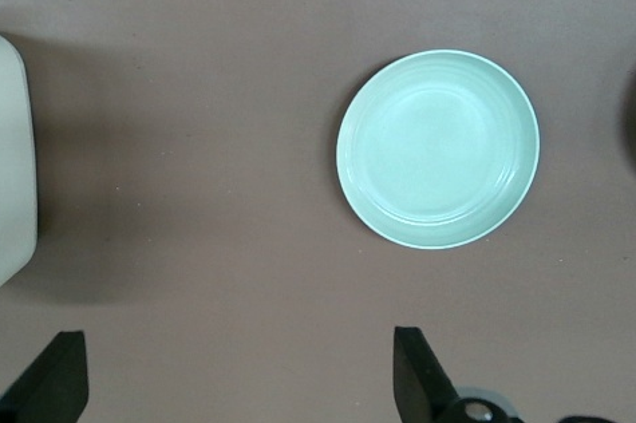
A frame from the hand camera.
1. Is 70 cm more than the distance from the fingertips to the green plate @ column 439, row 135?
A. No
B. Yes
B.
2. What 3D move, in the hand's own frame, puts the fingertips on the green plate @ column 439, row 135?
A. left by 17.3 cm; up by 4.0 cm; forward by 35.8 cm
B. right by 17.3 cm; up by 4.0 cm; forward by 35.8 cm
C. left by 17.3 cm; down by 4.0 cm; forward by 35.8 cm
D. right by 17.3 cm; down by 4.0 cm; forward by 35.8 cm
B.
